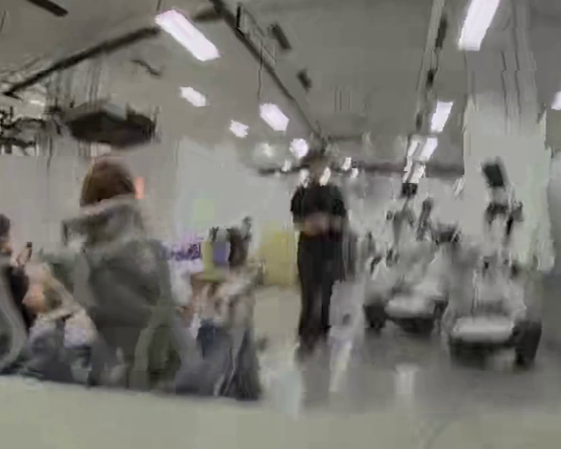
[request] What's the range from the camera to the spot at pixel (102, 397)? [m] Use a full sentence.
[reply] Relative to the camera, the spot at pixel (102, 397) sits at a depth of 0.972 metres.
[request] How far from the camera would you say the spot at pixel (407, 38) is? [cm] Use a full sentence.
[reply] Measured from the camera, the spot at pixel (407, 38) is 591.3 centimetres away.
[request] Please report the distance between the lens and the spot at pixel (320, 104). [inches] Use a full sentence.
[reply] Measured from the camera, the spot at pixel (320, 104) is 290.7 inches away.
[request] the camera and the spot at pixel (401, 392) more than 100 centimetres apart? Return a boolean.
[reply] true
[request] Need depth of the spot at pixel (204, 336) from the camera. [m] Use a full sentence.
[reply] The camera sees the spot at pixel (204, 336) at a depth of 1.354 metres.
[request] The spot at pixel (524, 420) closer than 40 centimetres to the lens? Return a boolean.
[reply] false
